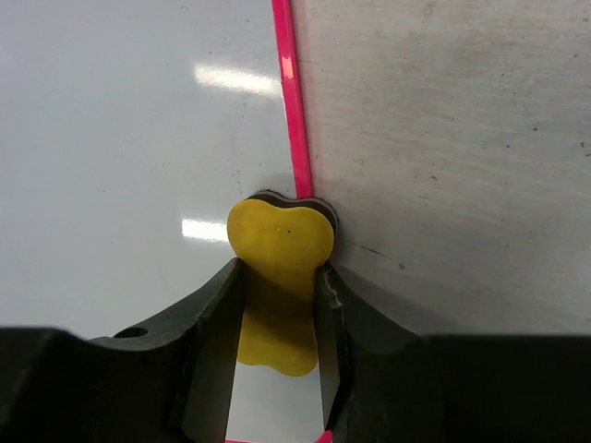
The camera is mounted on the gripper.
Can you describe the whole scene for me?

Two dark gripper fingers are closed around a yellow, bone-shaped object with a dark layer underneath. Behind it is a glossy white surface edged with a pinkish-red strip, next to a scuffed grey surface. Two bright reflections show on the white part.

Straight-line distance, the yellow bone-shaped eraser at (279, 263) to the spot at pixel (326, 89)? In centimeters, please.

6.7 centimeters

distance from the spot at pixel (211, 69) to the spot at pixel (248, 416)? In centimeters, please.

19.9 centimeters

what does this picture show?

It's a close-up wrist-camera view of a dark gripper holding a yellow object over a white surface with a pinkish-red border.

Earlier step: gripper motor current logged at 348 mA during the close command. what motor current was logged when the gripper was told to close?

The logged motor current was 348 mA.

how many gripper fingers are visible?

Two gripper fingers are visible.

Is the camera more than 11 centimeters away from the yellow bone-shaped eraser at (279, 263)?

yes

